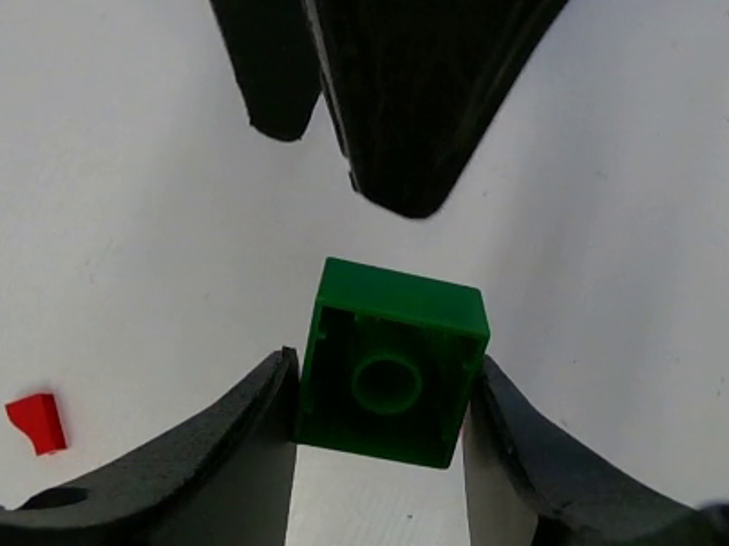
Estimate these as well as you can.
[request] So which is further, the green brick at column 391, row 364 or the point at column 547, row 319?
[reply] the point at column 547, row 319
[request] So which is further, the point at column 286, row 26 or the point at column 445, row 358?
[reply] the point at column 286, row 26
[request] Estimate the true distance between the point at column 445, row 358 and the point at column 547, row 319. Report lengths in centimetres.
[reply] 27.6cm
[request] i need the depth for the point at column 326, row 519
Report lengths in centimetres.
[reply] 37.5cm
[request] Say the depth of the point at column 628, row 454. Report lengths in centimetres.
[reply] 37.6cm
[request] Measure the point at column 221, row 120 to the green brick at column 391, row 364, straight line. Report lengths in centimetres.
[reply] 32.3cm
[request] What's the camera's distance to the point at column 610, row 169? Report lengths in centimetres.
[reply] 40.9cm
[request] What depth does the camera see the point at column 221, row 120 at? Report lengths in centimetres.
[reply] 42.4cm
